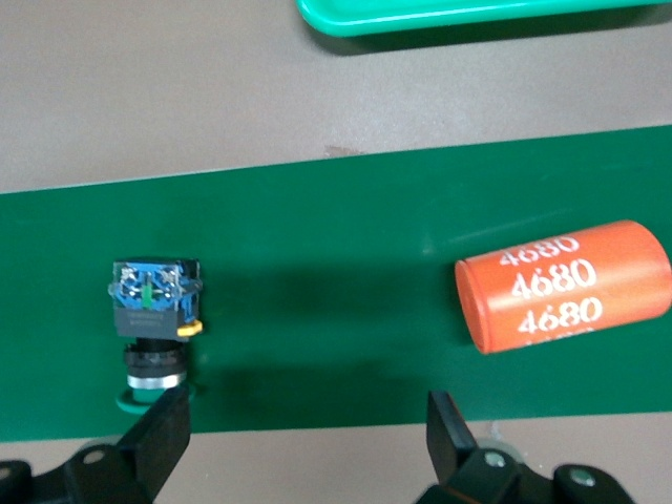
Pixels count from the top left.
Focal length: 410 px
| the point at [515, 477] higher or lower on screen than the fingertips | lower |
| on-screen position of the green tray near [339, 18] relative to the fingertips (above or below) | above |
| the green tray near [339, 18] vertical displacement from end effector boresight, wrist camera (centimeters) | up by 19.2 |
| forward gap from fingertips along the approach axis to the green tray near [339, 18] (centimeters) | 10.4 |
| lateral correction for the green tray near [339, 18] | right |
